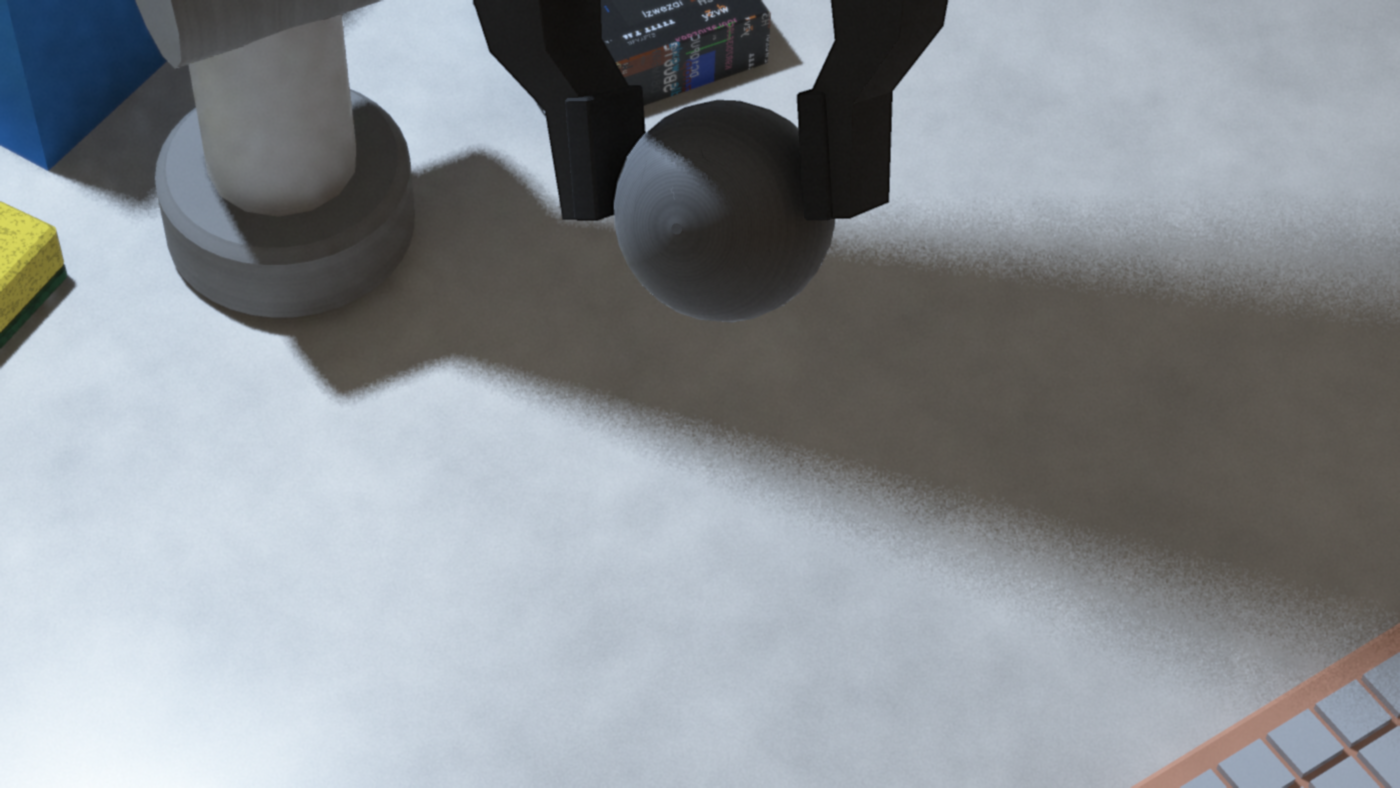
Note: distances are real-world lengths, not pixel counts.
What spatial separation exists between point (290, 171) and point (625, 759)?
0.222 metres

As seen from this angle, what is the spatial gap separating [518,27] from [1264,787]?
14.87 inches

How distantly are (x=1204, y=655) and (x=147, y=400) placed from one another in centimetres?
34.9

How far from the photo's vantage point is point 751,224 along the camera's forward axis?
48.8 cm

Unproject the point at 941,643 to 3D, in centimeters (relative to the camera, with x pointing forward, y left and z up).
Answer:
(81.4, -7.5, -7.7)

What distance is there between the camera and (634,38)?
36.74 inches

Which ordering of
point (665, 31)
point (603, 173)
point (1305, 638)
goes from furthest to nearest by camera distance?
point (665, 31) → point (1305, 638) → point (603, 173)

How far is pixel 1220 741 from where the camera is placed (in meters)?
0.780

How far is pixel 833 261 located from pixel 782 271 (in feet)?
1.362

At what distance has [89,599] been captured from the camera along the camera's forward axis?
81.5 centimetres

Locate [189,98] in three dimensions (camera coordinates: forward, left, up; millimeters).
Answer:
(946, 183, 106)

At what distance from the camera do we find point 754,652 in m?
0.810

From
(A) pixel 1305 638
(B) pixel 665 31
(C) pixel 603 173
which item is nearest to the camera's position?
(C) pixel 603 173

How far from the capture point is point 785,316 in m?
0.892

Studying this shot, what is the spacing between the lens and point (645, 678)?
803mm

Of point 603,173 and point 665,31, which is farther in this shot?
point 665,31

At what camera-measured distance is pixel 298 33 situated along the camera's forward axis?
80.7cm

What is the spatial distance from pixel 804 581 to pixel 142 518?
8.27 inches

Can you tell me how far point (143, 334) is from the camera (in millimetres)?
879

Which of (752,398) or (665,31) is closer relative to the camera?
(752,398)

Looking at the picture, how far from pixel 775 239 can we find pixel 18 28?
45.8cm

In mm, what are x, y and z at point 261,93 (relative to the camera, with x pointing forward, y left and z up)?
(821, 137, 94)
